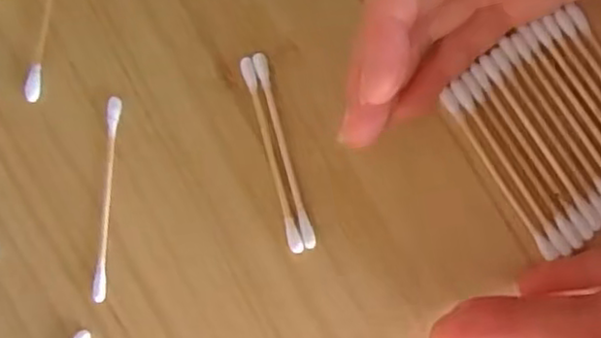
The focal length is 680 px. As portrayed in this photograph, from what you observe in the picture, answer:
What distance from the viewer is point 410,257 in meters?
0.235

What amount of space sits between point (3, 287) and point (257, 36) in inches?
4.95

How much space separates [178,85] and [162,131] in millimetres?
18

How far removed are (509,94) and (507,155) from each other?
0.022 meters

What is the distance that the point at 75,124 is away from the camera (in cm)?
24.1

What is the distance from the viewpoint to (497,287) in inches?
9.23

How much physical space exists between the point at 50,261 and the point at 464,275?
0.143m

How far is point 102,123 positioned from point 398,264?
0.380ft

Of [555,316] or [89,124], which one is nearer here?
[555,316]

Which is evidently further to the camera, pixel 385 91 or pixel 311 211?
pixel 311 211

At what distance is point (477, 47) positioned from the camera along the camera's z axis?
0.771 ft

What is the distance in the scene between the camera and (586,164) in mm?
236

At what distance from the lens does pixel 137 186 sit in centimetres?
23.5

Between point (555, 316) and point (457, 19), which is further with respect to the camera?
point (457, 19)

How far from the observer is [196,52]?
0.810 feet

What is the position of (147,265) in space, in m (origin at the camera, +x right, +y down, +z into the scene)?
(-0.052, 0.033, 0.231)

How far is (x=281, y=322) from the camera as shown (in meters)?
0.229

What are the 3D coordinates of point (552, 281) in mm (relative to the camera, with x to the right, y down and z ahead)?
(82, 37, 224)

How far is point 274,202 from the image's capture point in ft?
0.772

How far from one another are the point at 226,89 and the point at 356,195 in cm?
6.0

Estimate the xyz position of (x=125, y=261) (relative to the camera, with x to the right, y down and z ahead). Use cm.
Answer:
(-6.0, 3.2, 23.2)
